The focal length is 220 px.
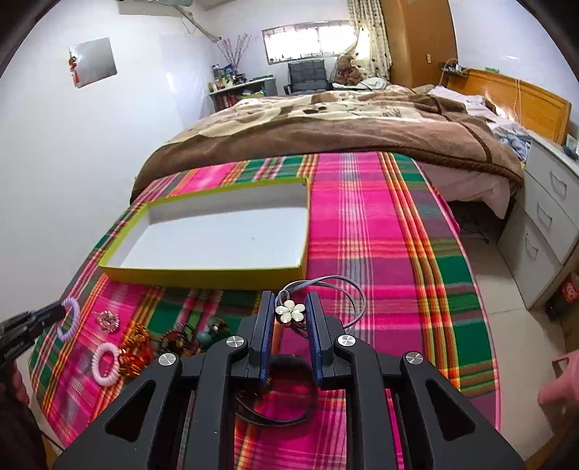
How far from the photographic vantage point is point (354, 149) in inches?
24.97

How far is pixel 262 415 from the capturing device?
12.1 cm

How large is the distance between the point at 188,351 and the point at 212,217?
19.5 cm

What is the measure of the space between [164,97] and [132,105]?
42.1 centimetres

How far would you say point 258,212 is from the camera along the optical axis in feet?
0.955

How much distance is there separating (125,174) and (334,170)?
165.3 cm

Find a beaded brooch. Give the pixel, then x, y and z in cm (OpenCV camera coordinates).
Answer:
(106, 320), at (-22.0, 9.5, 19.2)

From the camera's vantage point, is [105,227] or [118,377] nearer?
[118,377]

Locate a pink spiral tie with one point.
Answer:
(105,363)

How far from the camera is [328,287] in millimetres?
193

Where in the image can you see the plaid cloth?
(379,224)

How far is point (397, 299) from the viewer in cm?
16.9

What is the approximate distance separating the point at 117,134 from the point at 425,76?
264.3 cm

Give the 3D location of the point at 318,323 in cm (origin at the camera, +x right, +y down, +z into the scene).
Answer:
(1.3, 3.3, 8.7)

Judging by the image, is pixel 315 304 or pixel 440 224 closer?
pixel 315 304

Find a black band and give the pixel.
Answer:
(286, 362)

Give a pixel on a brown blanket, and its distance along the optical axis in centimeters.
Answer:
[325, 123], 77.5 centimeters

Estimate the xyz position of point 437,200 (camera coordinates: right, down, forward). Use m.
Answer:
(0.206, -0.058, 0.253)

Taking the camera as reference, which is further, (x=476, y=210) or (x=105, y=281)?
(x=476, y=210)

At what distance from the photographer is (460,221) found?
85.0 centimetres

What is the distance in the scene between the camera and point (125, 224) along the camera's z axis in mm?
359

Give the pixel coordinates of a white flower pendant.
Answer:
(289,311)

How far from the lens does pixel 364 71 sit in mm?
2001
